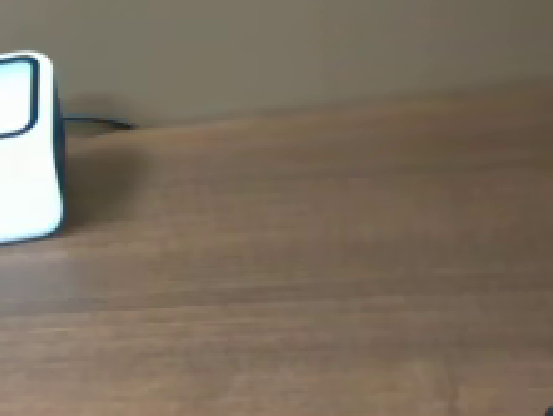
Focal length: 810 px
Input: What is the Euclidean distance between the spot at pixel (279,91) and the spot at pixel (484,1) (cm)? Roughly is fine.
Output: around 16 cm
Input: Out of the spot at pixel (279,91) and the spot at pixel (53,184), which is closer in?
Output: the spot at pixel (53,184)
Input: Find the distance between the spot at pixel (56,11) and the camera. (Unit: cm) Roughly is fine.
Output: around 59 cm
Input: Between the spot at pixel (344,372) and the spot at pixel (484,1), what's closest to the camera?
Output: the spot at pixel (344,372)
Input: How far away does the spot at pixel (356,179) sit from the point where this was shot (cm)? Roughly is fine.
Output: around 53 cm
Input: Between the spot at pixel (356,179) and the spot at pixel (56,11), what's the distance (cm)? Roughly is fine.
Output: around 26 cm
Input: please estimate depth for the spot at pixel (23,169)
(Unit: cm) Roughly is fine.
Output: around 48 cm
